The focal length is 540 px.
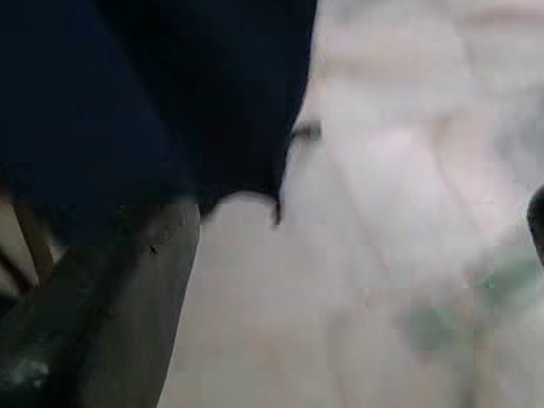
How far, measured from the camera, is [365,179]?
0.818 m

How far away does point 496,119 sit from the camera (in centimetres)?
79.7

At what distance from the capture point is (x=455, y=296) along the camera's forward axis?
0.722m

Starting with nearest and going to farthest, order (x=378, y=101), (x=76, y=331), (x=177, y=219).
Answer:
(x=76, y=331) < (x=177, y=219) < (x=378, y=101)

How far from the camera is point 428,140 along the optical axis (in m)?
0.813

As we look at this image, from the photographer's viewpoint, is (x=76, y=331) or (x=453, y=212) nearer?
(x=76, y=331)

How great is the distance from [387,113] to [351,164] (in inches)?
4.12

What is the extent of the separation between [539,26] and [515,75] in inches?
3.97

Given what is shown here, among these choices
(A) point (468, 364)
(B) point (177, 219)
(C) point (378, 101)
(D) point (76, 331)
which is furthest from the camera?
(C) point (378, 101)

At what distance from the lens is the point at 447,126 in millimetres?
812

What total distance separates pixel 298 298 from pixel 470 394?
269mm

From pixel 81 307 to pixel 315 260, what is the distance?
744mm

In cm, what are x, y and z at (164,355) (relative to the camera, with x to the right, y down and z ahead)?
(-1.7, 2.5, 9.1)

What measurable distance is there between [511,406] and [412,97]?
0.474 metres

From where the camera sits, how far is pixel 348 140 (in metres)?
0.843

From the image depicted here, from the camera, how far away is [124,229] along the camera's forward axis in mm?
80

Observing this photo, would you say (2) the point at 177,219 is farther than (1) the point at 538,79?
No

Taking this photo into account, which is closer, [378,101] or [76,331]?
[76,331]

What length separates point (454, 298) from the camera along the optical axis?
28.38 inches

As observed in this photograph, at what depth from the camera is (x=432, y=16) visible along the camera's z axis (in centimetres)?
87.2

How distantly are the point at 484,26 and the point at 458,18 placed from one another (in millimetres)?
46

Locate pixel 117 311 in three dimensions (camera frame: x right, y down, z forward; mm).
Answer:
(-19, 13, 68)

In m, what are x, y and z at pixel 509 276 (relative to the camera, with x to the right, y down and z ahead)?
(0.330, 0.102, 0.713)
